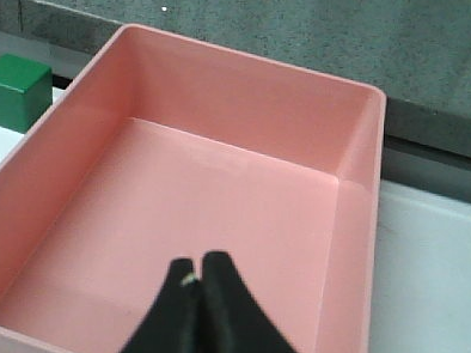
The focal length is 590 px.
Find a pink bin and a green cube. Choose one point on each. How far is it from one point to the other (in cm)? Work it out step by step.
Pink bin: at (184, 147), depth: about 55.9 cm
Green cube: at (14, 86), depth: about 52.6 cm
Gap across the image: about 16.0 cm
Depth gap = 55.9 - 52.6 = 3.3 cm
Total distance = sqrt(gap across the image^2 + depth gap^2) = sqrt(16.0^2 + 3.3^2) = 16.3 cm
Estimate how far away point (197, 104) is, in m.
0.56
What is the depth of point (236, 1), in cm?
61.8
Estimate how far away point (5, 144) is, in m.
0.54
